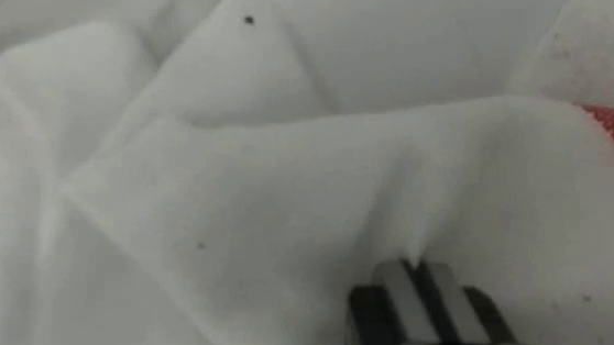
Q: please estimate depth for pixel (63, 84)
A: approx. 167 millimetres
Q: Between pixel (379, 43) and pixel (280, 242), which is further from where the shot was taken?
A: pixel (379, 43)
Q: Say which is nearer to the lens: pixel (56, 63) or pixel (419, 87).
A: pixel (56, 63)
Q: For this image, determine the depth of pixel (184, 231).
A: approx. 161 millimetres
